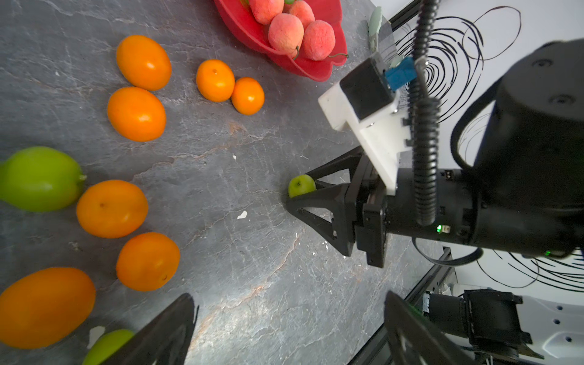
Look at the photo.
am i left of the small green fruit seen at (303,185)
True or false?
True
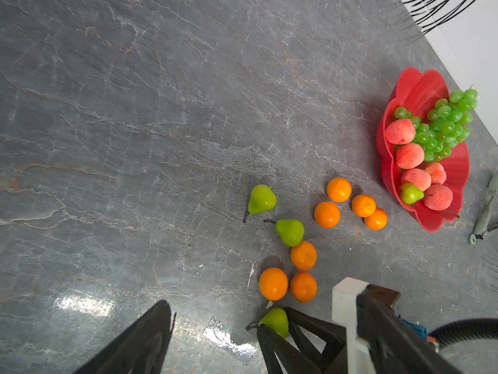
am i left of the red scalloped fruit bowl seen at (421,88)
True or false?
True
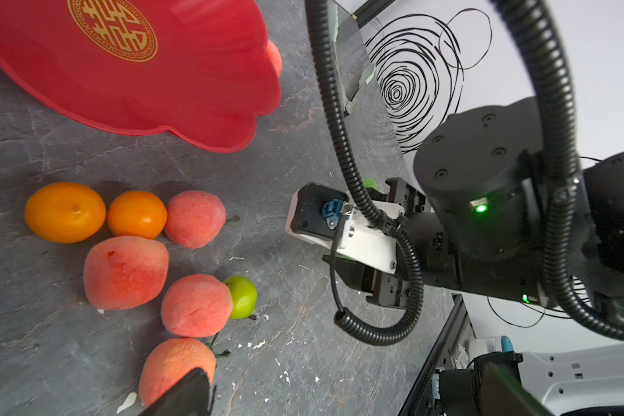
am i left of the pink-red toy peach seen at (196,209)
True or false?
False
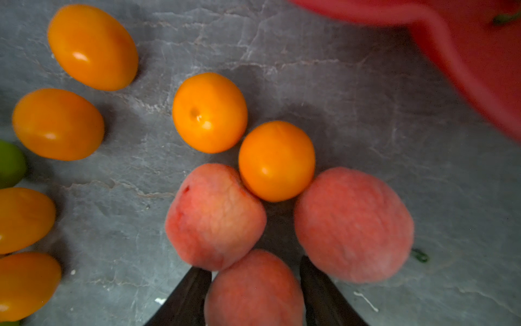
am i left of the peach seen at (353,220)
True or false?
True
